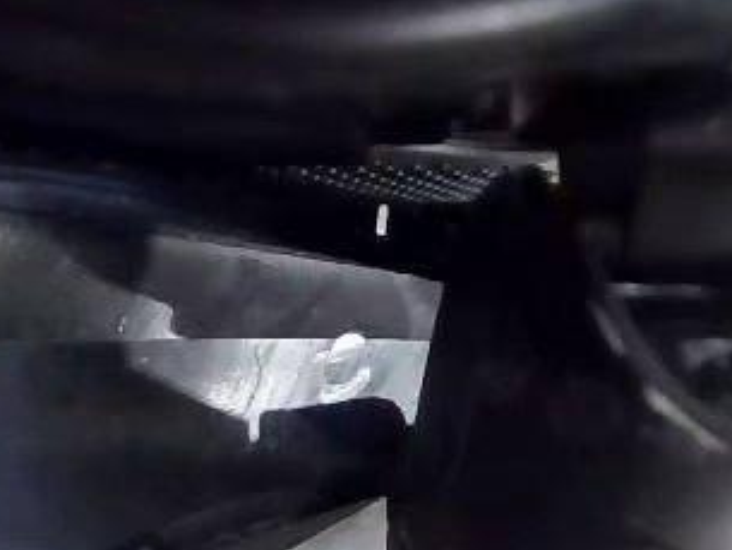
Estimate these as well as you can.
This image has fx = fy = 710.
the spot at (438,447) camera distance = 7 cm
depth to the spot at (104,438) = 7 cm
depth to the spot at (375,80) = 5 cm
